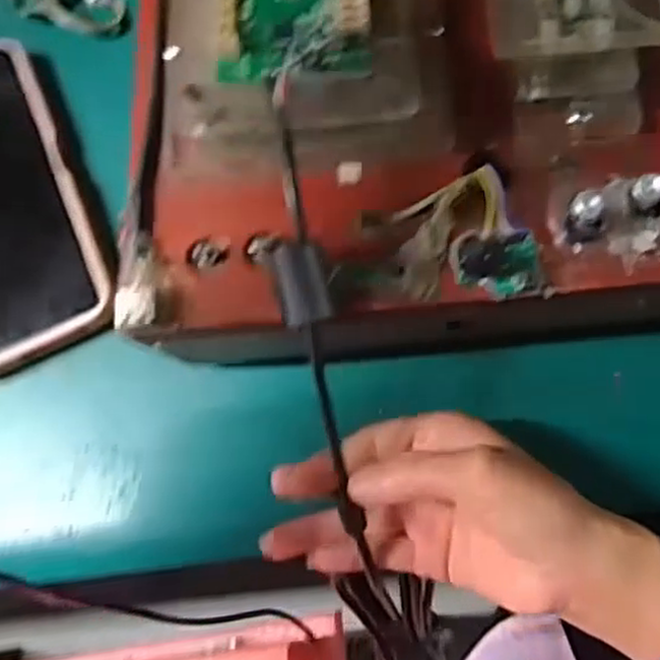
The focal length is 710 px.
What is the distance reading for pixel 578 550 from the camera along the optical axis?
0.844ft

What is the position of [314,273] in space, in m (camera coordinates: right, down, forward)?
(-0.002, -0.021, 0.264)

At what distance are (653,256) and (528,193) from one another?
5.5 cm

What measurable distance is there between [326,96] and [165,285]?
0.09m

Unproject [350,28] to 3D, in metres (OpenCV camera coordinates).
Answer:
(0.010, -0.114, 0.266)

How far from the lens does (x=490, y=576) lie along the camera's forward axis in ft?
0.90

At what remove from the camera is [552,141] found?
10.56 inches

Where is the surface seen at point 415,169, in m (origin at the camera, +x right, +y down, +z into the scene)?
(0.037, -0.065, 0.281)

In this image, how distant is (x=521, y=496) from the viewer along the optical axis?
0.853 ft

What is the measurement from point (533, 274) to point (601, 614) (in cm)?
13.1

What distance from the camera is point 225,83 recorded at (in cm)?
27.4

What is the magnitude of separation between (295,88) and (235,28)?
3.7 cm

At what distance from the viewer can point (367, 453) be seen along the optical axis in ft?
1.00

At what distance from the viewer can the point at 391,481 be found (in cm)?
27.5

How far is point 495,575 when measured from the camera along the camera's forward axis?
27.4cm

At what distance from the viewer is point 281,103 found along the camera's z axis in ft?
0.87
